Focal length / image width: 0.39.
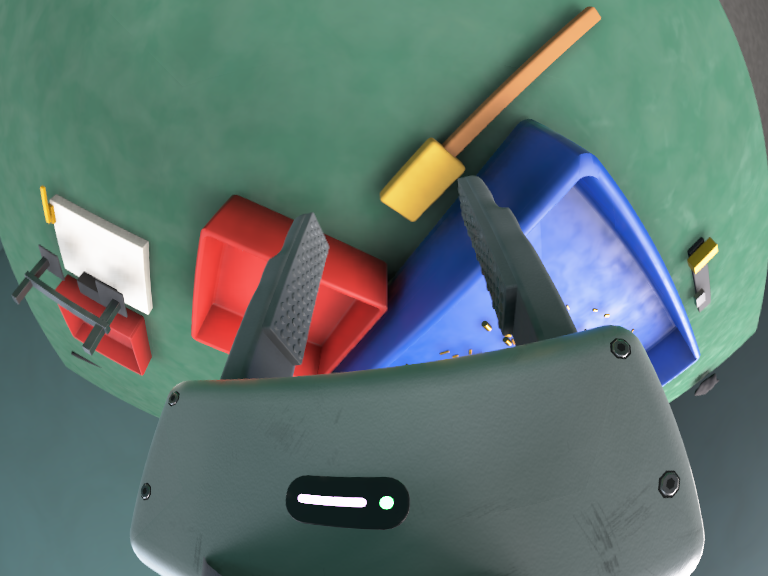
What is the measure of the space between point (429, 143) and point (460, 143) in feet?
0.07

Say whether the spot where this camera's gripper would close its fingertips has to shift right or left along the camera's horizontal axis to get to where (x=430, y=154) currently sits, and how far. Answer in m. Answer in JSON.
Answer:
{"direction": "right", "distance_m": 0.029}

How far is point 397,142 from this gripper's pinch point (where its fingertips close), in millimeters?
94

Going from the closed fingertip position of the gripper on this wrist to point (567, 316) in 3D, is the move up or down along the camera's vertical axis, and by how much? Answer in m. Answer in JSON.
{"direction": "down", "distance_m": 0.046}

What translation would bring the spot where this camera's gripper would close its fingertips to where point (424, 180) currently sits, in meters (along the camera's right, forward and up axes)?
(0.027, 0.061, 0.037)

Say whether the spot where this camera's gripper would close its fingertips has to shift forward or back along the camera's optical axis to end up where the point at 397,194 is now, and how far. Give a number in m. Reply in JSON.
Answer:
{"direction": "forward", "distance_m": 0.068}

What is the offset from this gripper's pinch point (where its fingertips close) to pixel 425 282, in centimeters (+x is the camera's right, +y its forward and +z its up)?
(2.9, 8.3, -3.5)

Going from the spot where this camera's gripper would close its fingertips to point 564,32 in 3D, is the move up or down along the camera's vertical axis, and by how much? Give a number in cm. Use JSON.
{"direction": "up", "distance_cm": 13.3}

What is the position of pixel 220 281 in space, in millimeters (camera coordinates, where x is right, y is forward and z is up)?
(-179, 293, 7)

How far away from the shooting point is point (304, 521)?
0.03 metres

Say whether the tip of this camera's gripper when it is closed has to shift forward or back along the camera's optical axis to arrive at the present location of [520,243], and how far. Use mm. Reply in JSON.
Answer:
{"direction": "back", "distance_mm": 60}

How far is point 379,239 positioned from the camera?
265mm

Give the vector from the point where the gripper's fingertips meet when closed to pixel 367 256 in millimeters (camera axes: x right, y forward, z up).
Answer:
(-17, 129, -11)

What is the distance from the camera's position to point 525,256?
0.08 m

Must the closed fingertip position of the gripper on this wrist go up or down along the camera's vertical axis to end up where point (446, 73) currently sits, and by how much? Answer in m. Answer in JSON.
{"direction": "up", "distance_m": 0.110}

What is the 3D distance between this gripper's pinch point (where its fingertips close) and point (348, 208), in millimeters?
111

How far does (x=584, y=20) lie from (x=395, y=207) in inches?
8.18

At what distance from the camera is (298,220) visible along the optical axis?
13.1 centimetres

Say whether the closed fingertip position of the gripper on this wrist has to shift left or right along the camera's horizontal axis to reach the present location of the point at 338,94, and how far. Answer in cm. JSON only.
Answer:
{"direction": "left", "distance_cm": 3.4}
